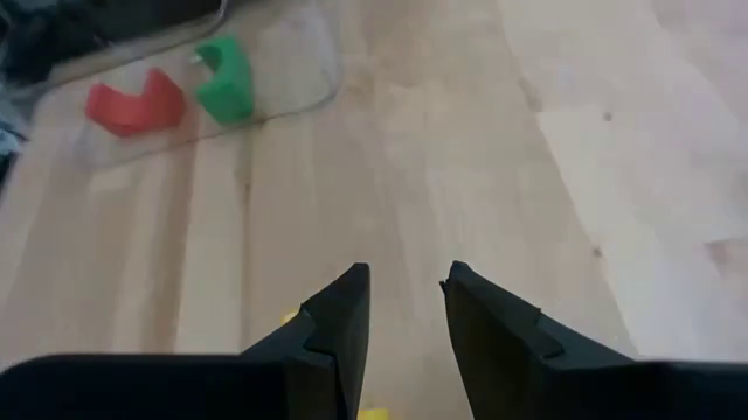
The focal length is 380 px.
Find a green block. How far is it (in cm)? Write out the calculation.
Position in the image: (224, 93)
Endpoints: (221, 38), (226, 123)
Size in the image = √((226 − 221)² + (123 − 38)²) = 85 px
Actual size ≈ 6.0 cm
Depth = focal length × actual size ÷ size in the image = 380 × 6.0 ÷ 85 = 26.8 cm
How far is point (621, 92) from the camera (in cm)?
22.3
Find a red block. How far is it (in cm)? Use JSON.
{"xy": [129, 114], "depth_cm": 30.0}
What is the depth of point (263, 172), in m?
0.262
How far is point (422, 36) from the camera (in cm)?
28.4
